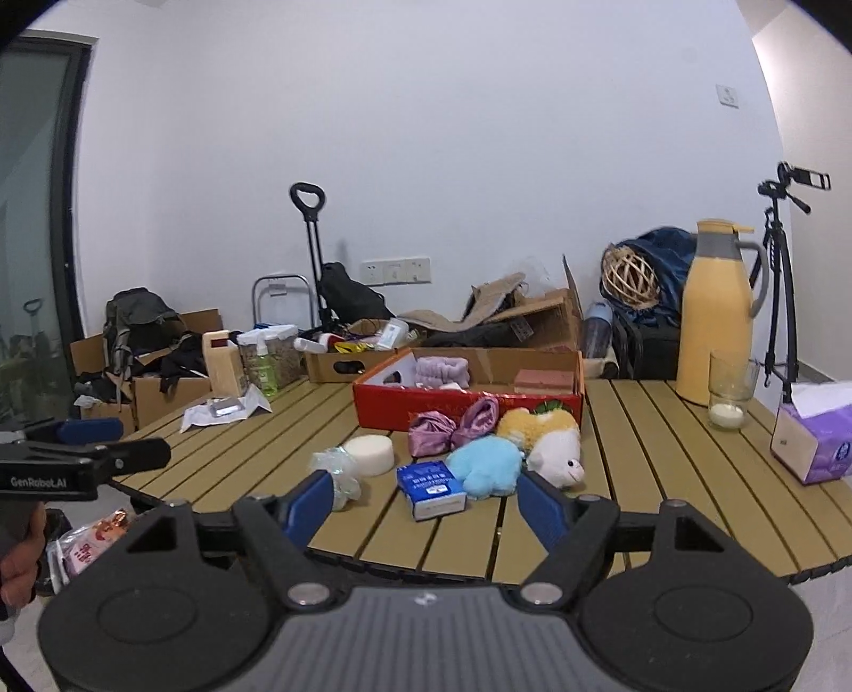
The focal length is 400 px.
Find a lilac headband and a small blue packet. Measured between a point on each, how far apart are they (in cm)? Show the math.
Lilac headband: pixel (442, 370), depth ≈ 69.0 cm
Small blue packet: pixel (432, 490), depth ≈ 37.0 cm
Difference across the image ≈ 12.7 cm
Depth difference = 69.0 − 37.0 = 32.0 cm
Total distance = √(difference across the image² + depth difference²) = √(12.7² + 32.0²) = 34.4 cm
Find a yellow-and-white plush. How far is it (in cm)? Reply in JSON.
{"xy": [549, 442], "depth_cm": 40.7}
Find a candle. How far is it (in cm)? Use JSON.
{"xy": [727, 394], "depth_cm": 44.1}
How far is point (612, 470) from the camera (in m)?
0.412
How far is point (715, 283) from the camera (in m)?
0.484
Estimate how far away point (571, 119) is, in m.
1.009
